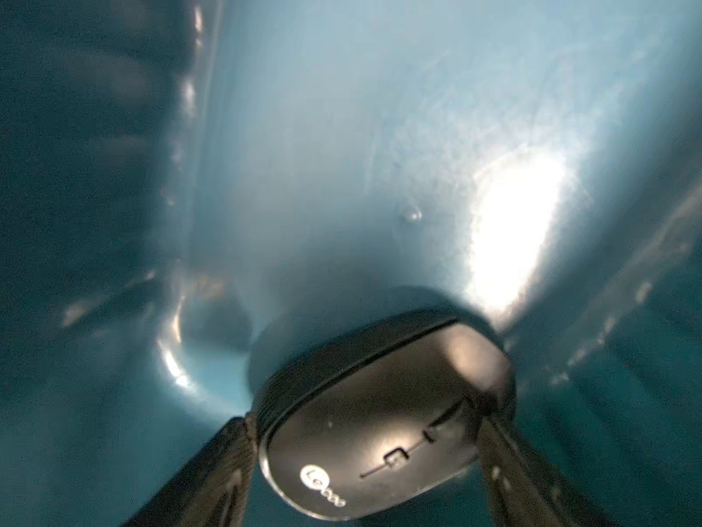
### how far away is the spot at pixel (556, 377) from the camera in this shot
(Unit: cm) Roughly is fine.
10 centimeters

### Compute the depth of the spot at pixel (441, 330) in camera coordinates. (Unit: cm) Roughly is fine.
8 centimeters

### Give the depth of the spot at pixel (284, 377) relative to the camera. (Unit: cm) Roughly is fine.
10 centimeters

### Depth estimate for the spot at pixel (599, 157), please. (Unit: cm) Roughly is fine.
7 centimeters

